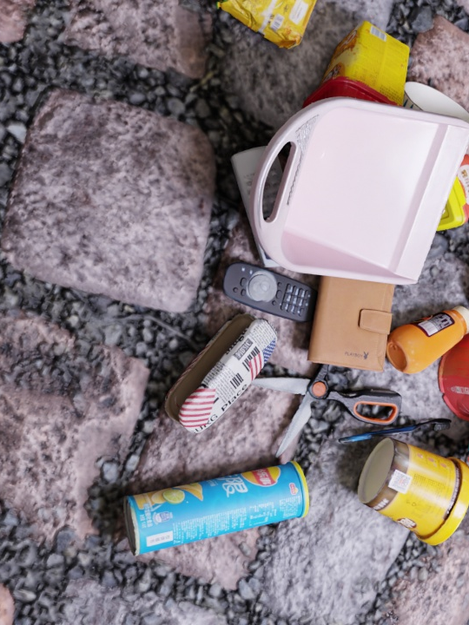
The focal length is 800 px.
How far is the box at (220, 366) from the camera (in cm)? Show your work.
Edges: (267, 321), (178, 422)
True size parallel to the image plane ≈ 16.1 cm
Size in the image = sqrt((267 - 178)^2 + (422 - 321)^2) = 135 px
Depth = focal length * true size / size in the image = 800 * 16.1 / 135 = 95.4 cm
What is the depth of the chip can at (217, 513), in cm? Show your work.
Edges: (127, 527), (308, 485)
True size parallel to the image plane ≈ 22.2 cm
Size in the image = sqrt((308 - 127)^2 + (527 - 485)^2) = 186 px
Depth = focal length * true size / size in the image = 800 * 22.2 / 186 = 95.5 cm
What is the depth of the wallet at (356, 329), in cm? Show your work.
Edges: (358, 280), (346, 367)
True size parallel to the image plane ≈ 11.4 cm
Size in the image = sqrt((358 - 346)^2 + (367 - 280)^2) = 88 px
Depth = focal length * true size / size in the image = 800 * 11.4 / 88 = 103.6 cm
